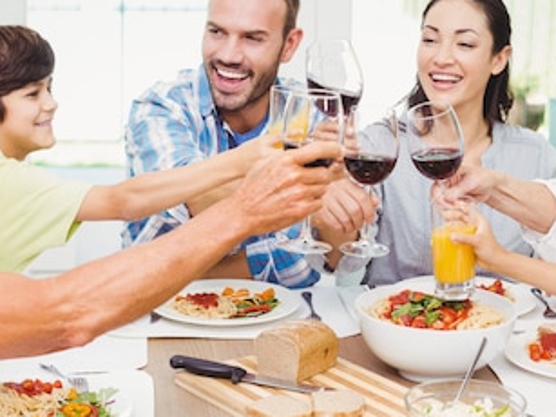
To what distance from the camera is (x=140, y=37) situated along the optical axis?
4213mm

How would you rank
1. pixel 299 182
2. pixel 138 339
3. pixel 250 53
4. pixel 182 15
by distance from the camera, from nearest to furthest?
pixel 299 182 → pixel 138 339 → pixel 250 53 → pixel 182 15

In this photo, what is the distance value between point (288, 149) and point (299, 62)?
2.04m

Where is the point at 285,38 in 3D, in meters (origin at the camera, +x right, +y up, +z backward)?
(0.02, 0.41, -3.24)

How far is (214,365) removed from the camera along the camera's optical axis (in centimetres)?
214

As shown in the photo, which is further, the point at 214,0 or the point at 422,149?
the point at 214,0

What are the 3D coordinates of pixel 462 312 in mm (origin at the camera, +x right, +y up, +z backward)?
(309, -174, -2195)

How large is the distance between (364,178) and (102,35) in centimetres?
213

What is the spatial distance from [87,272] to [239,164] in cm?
77

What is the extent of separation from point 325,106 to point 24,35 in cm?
106

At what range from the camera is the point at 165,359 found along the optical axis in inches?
89.5

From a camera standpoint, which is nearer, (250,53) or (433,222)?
(433,222)

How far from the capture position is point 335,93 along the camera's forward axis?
2.30 metres

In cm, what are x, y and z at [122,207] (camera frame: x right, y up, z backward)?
(-32, 0, -268)

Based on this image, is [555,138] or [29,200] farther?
[555,138]

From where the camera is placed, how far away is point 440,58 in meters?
3.08

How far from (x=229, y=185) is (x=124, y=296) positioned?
90cm

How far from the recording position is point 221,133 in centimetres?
323

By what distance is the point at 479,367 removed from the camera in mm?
2122

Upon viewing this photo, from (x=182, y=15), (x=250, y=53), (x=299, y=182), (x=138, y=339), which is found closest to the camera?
(x=299, y=182)

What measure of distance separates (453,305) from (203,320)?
484 millimetres

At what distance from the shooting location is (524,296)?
8.47 ft

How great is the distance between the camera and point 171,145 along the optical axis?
3044mm
